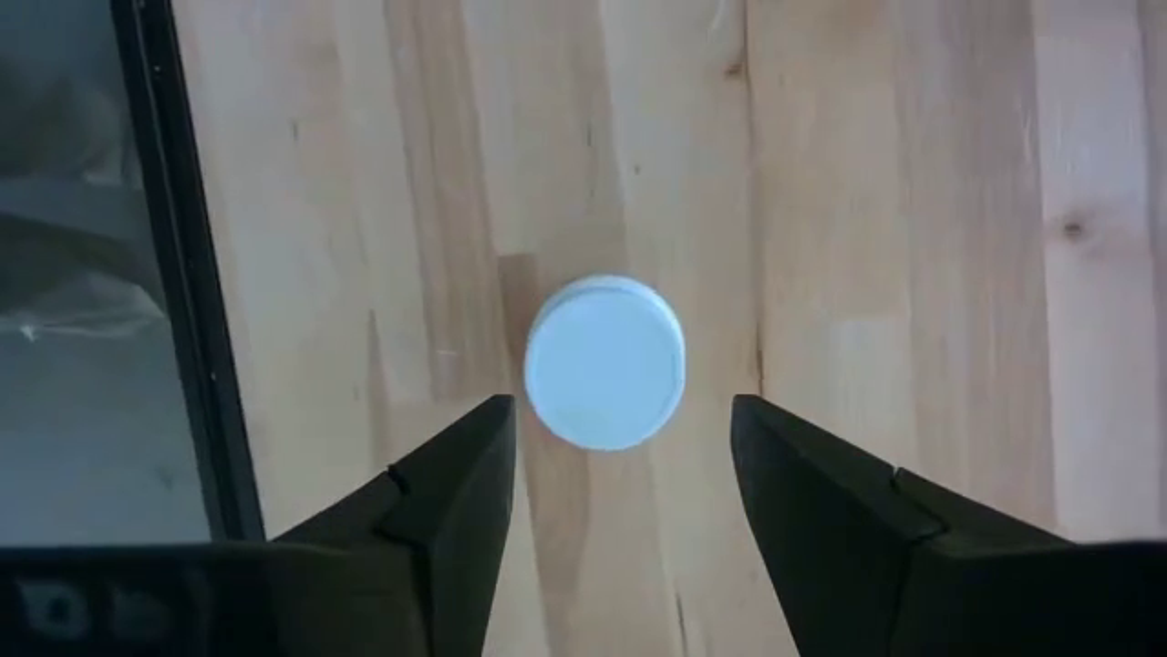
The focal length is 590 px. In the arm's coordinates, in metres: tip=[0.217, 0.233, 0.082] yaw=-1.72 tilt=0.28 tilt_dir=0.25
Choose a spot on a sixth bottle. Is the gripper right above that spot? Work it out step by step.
Sixth bottle: pixel (602, 362)
Going straight down, the gripper lands at: (639, 404)
Offset right in the image ≈ -0.007 m
Offset up in the image ≈ 0.009 m
Image right, in the arm's axes = (cos(yaw), sin(yaw)) = (cos(-1.72), sin(-1.72)) = (-0.149, -0.989)
Image up, in the arm's axes = (-sin(yaw), cos(yaw)) = (0.989, -0.149)
Move = offset right × image right + offset up × image up = -0.007 × (-0.149, -0.989) + 0.009 × (0.989, -0.149) = (0.010, 0.006) m
Goal = tip + move = (0.217, 0.233) + (0.010, 0.006) = (0.227, 0.239) m
Length of the move = √(0.010² + 0.006²) = 0.012 m
Lined up (within 0.02 m)? 0.012 < 0.02, so yes
